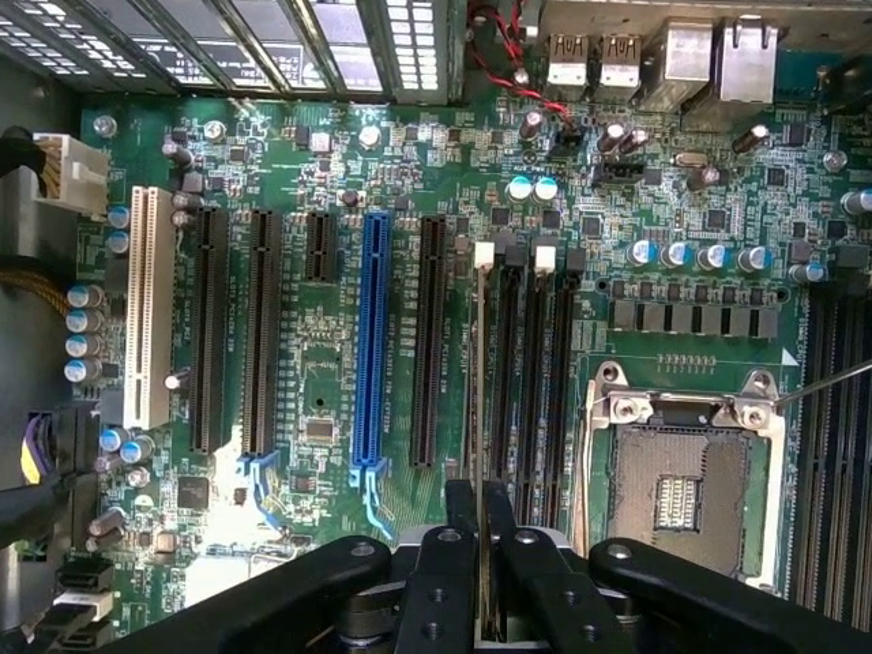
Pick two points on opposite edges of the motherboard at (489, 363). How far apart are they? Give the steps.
True span ≈ 26.4 cm
Endpoints: (95, 365), (801, 363)
Apparent span = √((801 − 95)² + (365 − 363)²) = 706 px
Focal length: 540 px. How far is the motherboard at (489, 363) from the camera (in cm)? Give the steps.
Distance = focal length × true span / apparent span = 540 × 26.4 / 706 = 20.2 cm
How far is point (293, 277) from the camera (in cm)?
20.1
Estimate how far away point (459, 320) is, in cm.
20.0
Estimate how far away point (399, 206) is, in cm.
19.8
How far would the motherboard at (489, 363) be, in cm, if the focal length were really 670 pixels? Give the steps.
Distance = focal length × true span / apparent span = 670 × 26.4 / 706 = 25.1 cm
